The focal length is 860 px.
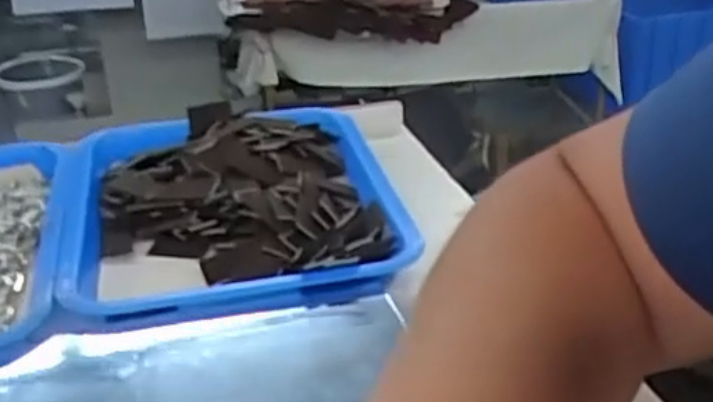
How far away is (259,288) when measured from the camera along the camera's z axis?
517 mm

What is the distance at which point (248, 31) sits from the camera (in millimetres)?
2245

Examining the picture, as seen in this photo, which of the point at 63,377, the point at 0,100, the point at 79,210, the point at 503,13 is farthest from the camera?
the point at 0,100

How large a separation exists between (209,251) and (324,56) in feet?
5.703

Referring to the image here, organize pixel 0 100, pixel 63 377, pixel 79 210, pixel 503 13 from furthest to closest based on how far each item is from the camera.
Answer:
pixel 0 100 → pixel 503 13 → pixel 79 210 → pixel 63 377

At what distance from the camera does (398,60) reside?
7.755 ft

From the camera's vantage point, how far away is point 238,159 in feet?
2.159

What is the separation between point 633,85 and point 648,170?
2281 mm

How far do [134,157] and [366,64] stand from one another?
1.710 meters

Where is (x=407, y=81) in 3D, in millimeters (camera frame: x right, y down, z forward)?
(149, -346, 2477)

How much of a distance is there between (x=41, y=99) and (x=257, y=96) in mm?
624

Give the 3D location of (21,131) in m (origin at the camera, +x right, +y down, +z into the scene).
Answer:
(-0.974, -0.204, 2.596)

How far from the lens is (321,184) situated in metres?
0.647

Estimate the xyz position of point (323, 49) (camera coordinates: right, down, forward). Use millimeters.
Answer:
(-86, -397, 2259)

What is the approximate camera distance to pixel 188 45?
257.1 centimetres

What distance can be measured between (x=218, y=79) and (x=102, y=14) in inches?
16.22

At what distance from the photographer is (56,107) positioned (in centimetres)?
260.8

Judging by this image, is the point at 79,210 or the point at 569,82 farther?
the point at 569,82

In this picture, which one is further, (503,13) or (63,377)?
(503,13)

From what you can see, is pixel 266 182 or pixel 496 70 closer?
pixel 266 182

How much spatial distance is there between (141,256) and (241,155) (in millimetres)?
113

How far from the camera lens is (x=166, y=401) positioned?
438 mm

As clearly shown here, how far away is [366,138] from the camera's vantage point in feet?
2.500
